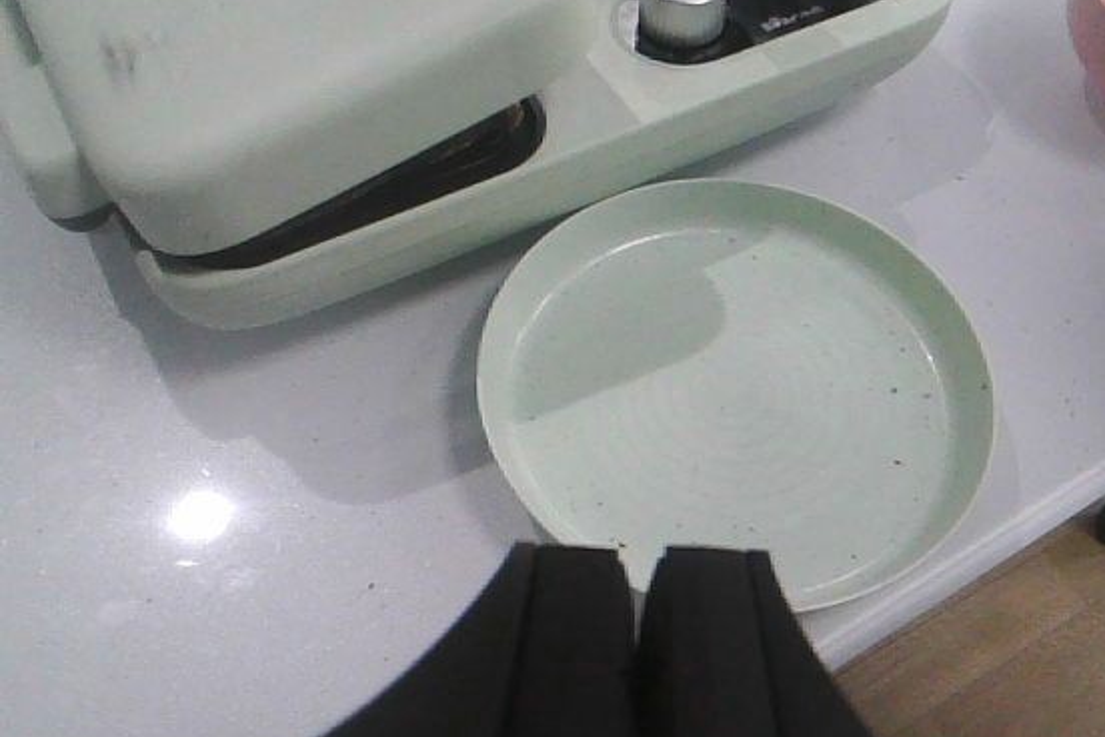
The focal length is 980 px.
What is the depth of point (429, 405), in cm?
35.8
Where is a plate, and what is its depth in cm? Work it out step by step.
Location: (723, 363)
Edge pixels: (478, 361), (993, 420)
Span in pixels = √((993 − 478)² + (420 − 361)²) = 518 px
Real span ≈ 18.3 cm
Distance from the camera = focal length × real span ÷ span in pixels = 980 × 18.3 ÷ 518 = 34.6 cm
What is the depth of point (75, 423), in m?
0.35
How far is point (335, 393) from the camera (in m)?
0.36
